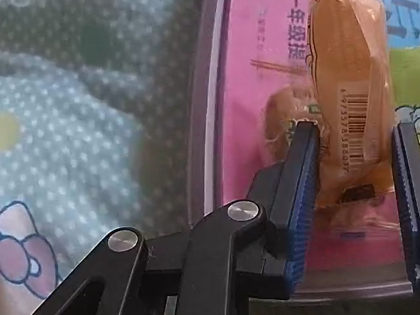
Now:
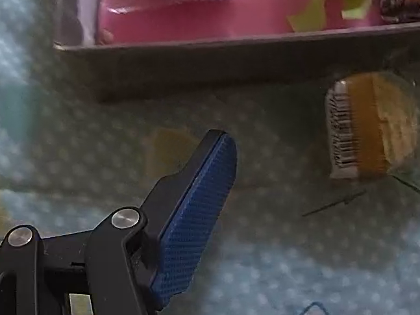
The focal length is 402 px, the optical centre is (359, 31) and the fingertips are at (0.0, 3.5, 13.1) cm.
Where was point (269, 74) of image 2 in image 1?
[396, 298]
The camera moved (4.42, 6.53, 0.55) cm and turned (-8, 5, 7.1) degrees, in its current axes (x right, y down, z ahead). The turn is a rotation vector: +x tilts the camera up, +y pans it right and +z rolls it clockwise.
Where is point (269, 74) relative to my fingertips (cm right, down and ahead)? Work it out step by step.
Same point in image 1: (396, 298)
Lens distortion: too large to triangulate
Estimated depth ≈ 13.7 cm
Right of the camera = (x - centre x) × depth / focal length = (269 - 359) × 13.7 / 402 = -3.1 cm
Down from the camera = (y - centre y) × depth / focal length = (74 - 31) × 13.7 / 402 = 1.5 cm
From the fingertips = (right, down, depth) - fingertips = (-3.1, 1.5, 13.7) - (0.0, 3.5, 13.1) = (-3.1, -2.0, 0.6) cm
Would the fingertips close on that exact spot? maybe
